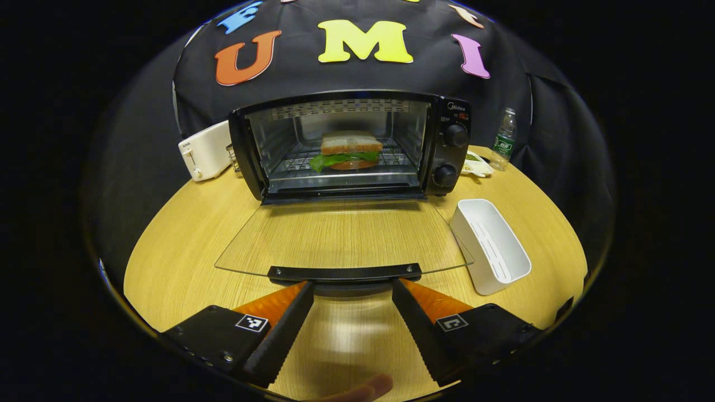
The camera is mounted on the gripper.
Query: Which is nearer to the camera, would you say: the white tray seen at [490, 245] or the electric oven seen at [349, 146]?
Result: The white tray
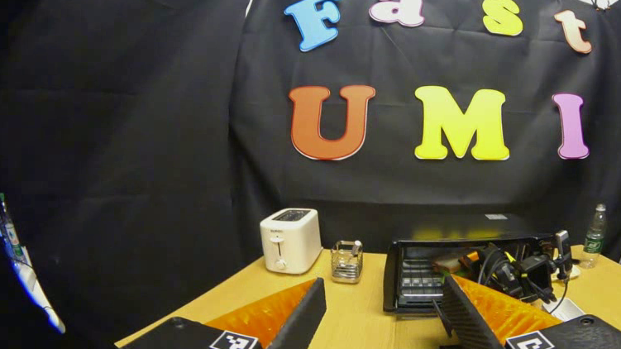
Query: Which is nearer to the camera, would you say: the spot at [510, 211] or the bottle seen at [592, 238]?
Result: The bottle seen at [592, 238]
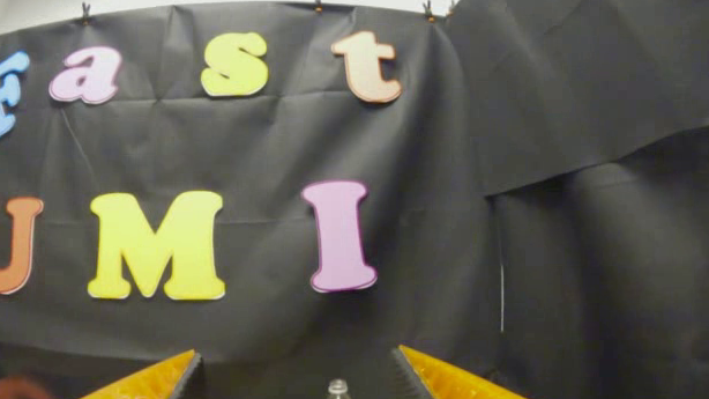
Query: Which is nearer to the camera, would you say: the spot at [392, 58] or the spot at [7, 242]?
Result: The spot at [7, 242]
